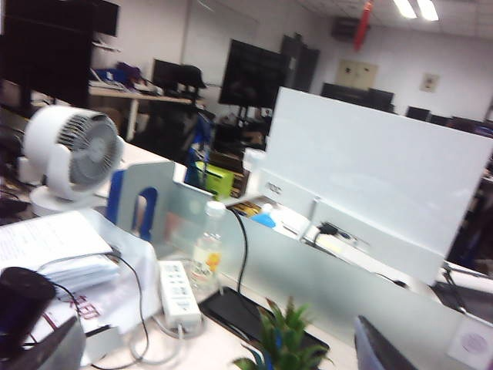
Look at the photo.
The distance from the fingertips to the pineapple crown @ (281, 340) is twenty-four centimetres.
